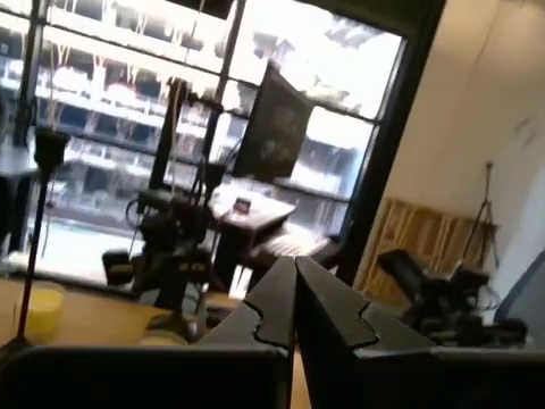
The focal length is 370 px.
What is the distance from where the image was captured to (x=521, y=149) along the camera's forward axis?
128.14 inches

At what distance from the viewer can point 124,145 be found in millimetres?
3368

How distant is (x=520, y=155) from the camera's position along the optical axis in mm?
3262

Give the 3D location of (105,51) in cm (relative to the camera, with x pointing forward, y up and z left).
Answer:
(321.2, 136.5, 149.9)

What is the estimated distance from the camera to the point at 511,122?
10.697ft

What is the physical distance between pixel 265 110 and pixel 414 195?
2735mm

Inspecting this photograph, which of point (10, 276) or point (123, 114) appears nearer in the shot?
point (10, 276)

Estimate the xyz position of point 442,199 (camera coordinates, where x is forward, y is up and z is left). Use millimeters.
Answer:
(3523, 49, -1596)

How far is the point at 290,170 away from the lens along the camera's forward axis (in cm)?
161.4

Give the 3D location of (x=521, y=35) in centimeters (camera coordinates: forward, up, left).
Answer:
(309.2, 138.9, -204.6)

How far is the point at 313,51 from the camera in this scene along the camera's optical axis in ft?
11.756

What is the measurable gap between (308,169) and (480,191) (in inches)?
63.73

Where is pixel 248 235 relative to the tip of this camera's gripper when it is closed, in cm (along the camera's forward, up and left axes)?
(104.6, -7.8, 8.4)

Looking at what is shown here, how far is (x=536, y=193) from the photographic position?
314.8 centimetres

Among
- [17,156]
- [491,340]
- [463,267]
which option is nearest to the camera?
[491,340]

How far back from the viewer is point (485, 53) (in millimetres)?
3201

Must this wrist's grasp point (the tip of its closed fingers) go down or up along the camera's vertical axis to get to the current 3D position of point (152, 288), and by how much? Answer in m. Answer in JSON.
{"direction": "down", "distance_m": 0.115}

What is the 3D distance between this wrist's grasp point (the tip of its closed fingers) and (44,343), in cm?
39.9

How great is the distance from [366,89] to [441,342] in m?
3.320

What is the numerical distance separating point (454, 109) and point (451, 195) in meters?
0.789

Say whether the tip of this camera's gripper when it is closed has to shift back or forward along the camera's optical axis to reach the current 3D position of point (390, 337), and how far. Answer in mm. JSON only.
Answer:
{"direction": "back", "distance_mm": 49}

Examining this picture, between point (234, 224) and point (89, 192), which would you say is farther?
point (89, 192)

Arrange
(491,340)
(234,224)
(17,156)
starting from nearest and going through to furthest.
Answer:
(491,340)
(234,224)
(17,156)

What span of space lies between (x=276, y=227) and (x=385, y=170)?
2.528 ft

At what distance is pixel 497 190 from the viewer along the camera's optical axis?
3414 mm

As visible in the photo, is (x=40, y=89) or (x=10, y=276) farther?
(x=40, y=89)

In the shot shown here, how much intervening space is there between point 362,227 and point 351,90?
10.444 feet
